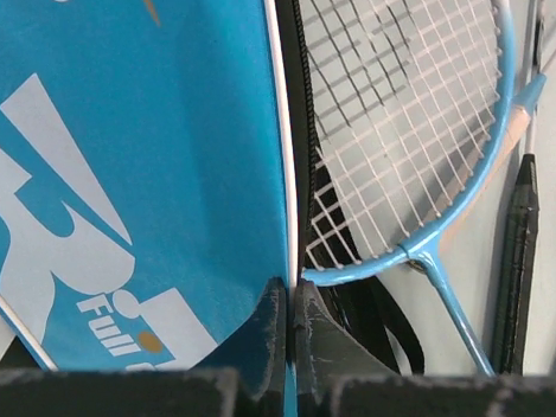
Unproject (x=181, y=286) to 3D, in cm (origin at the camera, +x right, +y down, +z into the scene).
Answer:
(-4.1, 3.4, 20.0)

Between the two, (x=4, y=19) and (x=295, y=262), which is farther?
(x=4, y=19)

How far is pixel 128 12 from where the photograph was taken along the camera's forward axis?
16.9cm

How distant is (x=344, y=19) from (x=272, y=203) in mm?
236

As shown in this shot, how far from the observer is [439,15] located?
37.1 cm

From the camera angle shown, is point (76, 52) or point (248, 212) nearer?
point (248, 212)

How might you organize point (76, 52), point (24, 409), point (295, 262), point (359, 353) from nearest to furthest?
point (24, 409), point (359, 353), point (295, 262), point (76, 52)

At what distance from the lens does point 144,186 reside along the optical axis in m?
0.19

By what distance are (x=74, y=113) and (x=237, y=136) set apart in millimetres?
85

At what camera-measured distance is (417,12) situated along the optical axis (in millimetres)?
362

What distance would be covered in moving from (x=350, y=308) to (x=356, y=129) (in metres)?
0.13

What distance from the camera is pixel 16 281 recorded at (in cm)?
23.9

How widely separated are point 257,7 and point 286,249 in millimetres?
71

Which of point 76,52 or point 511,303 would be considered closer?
point 76,52

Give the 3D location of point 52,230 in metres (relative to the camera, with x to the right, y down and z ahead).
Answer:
(-0.108, 0.011, 0.226)

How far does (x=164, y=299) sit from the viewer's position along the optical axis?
20.8 centimetres

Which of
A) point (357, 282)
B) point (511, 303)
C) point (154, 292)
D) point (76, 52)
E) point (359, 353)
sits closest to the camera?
point (359, 353)

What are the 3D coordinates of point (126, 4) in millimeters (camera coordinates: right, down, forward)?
(-53, -72, 168)

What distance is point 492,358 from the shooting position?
38.1 cm

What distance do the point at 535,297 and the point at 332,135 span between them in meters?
0.25

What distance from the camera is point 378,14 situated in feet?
1.14

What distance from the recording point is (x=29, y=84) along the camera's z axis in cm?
20.3

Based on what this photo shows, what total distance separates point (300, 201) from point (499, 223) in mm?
315
